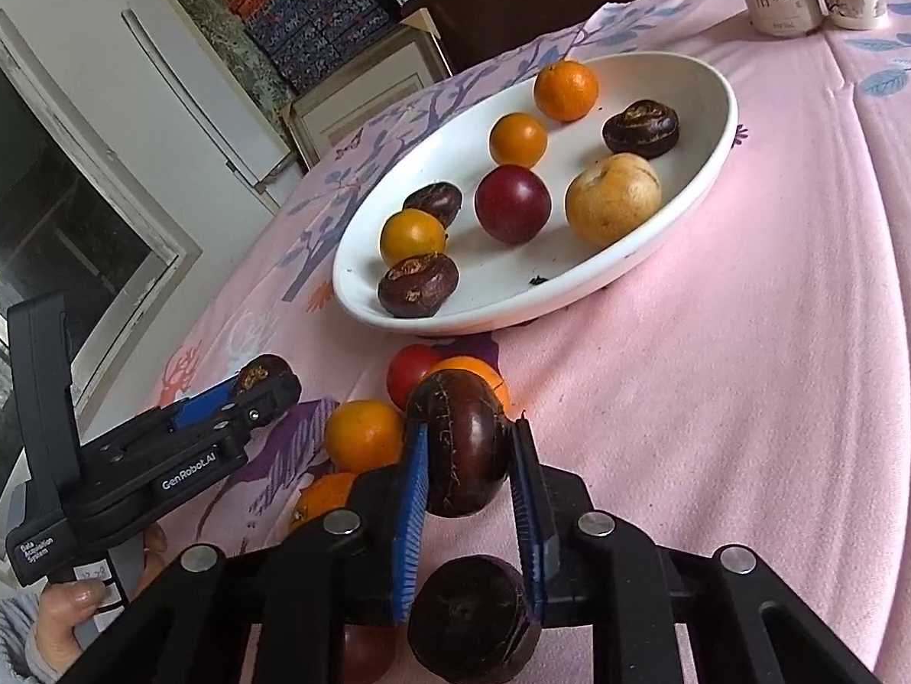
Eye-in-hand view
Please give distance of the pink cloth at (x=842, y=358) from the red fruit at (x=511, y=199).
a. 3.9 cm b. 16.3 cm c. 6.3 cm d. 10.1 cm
b
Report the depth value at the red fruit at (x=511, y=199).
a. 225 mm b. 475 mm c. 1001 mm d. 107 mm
a
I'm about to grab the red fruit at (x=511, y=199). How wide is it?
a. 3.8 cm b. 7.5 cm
a
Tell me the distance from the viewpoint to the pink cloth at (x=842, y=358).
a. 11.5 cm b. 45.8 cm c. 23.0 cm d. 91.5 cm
a
